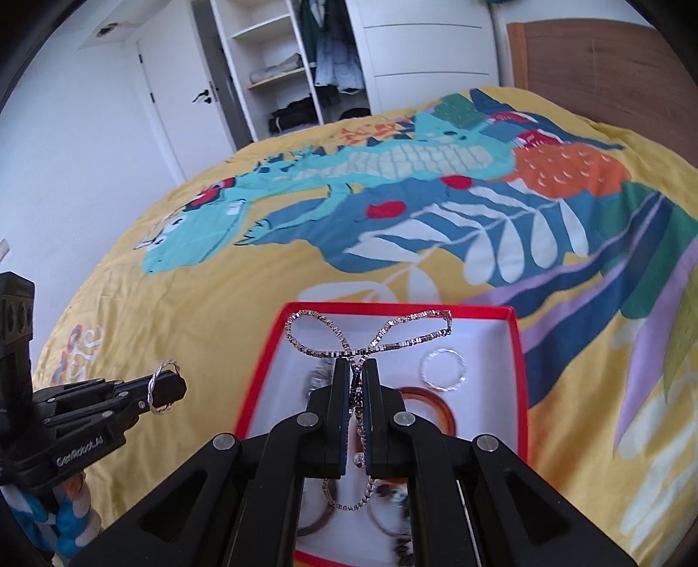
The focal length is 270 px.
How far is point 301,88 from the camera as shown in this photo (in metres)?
1.304

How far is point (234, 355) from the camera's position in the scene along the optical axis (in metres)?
0.262

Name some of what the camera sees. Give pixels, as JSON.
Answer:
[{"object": "limp silver box-link chain", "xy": [357, 353]}]

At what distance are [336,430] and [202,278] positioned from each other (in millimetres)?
389

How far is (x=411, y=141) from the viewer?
0.595 metres

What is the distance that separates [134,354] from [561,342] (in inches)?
20.77

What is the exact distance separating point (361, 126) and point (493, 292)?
0.863 meters

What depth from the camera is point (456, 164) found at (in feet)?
1.497

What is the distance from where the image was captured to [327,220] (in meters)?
0.395

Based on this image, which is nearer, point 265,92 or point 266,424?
point 266,424

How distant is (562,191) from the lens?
0.294 meters

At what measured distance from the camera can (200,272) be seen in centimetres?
39.1

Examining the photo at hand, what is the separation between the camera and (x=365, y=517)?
0.466ft

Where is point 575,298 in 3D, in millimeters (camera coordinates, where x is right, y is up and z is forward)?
(214, -1, 198)

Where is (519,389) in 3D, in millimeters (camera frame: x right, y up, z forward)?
(115, -65, 156)

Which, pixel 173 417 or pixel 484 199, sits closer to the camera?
pixel 173 417

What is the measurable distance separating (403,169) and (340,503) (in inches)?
20.53

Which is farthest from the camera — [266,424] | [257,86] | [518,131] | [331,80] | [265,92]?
[265,92]
